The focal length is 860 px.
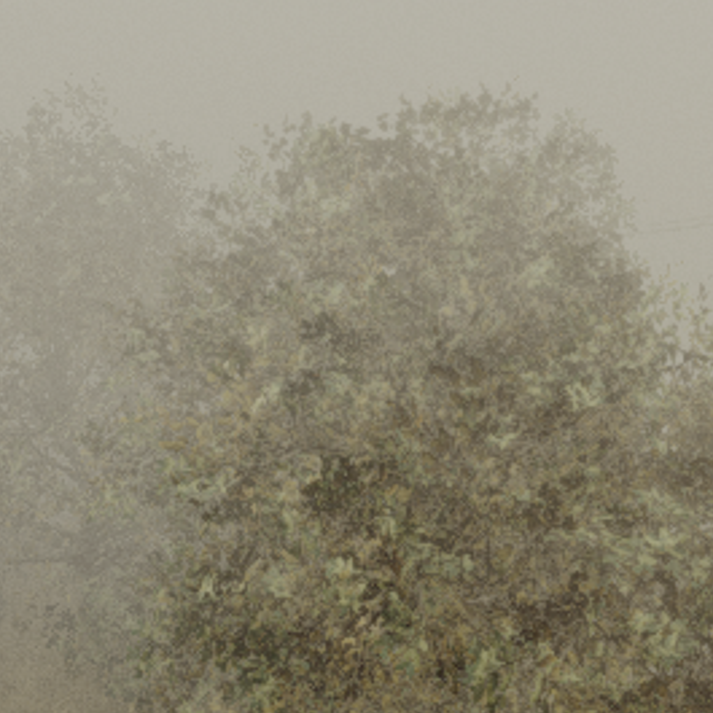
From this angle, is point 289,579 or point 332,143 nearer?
point 289,579

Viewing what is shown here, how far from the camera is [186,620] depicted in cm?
1280

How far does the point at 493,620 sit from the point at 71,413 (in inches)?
833

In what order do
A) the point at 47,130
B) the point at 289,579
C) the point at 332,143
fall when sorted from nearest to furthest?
the point at 289,579 → the point at 332,143 → the point at 47,130

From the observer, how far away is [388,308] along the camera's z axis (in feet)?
42.6

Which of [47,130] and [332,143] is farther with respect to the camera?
[47,130]

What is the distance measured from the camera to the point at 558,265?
1290 centimetres

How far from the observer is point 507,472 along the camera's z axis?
9940 mm

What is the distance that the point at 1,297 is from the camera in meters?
23.9

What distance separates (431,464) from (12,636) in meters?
27.3

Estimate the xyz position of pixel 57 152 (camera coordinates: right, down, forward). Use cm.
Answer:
(-825, -588, 2375)

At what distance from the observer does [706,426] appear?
11723 mm

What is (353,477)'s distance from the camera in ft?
28.4

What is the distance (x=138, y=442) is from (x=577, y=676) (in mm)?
9399

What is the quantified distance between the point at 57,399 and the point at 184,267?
13132 mm

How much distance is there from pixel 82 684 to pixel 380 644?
2255cm

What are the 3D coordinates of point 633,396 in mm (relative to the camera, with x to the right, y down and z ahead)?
(3307, 386, 10244)

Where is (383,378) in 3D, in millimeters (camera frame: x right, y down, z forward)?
(436, 191, 12946)

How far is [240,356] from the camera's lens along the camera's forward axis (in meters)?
11.9

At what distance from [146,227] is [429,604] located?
62.8 feet

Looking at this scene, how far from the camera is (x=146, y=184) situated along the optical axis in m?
23.5

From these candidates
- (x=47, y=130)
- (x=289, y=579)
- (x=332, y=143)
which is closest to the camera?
(x=289, y=579)
